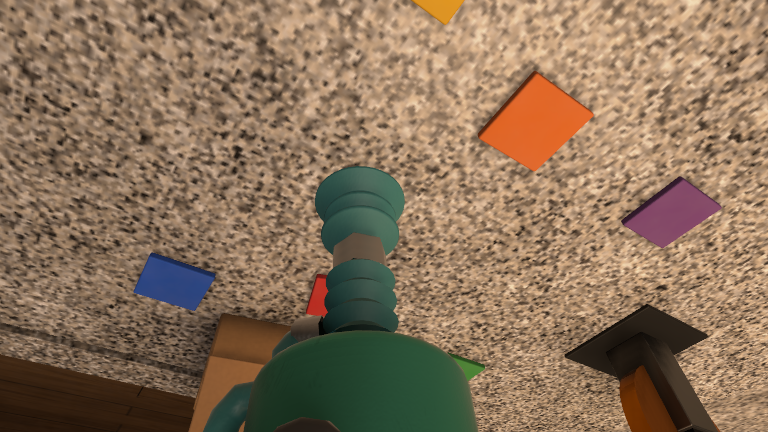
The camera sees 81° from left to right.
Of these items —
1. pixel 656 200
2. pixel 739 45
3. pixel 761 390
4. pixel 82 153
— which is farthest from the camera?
pixel 761 390

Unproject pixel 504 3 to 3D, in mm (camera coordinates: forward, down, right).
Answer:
(321, -153, 86)

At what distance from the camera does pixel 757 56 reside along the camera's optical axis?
356mm

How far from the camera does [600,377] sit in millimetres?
698

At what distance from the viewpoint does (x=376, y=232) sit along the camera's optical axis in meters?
0.111

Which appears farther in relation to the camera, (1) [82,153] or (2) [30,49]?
(1) [82,153]

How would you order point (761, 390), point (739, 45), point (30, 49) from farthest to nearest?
point (761, 390) → point (739, 45) → point (30, 49)

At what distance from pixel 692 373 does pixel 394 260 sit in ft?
1.809

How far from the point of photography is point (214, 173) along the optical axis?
0.409 meters

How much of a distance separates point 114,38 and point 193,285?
27.0 cm

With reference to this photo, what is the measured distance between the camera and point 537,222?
468 mm

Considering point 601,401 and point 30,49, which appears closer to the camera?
point 30,49

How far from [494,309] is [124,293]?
0.443 meters

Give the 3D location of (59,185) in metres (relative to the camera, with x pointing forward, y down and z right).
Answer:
(0.410, -0.028, -0.297)

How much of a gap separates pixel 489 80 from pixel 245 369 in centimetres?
39.7

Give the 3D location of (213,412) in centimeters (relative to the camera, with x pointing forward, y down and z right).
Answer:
(8.4, 3.7, -3.2)

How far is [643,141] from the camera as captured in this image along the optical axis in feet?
1.331

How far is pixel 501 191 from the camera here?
1.436 ft

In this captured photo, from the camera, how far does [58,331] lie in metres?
0.558

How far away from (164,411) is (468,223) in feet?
9.286

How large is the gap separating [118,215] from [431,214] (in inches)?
12.12

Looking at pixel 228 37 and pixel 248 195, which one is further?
pixel 248 195

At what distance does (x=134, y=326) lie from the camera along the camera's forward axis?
558mm
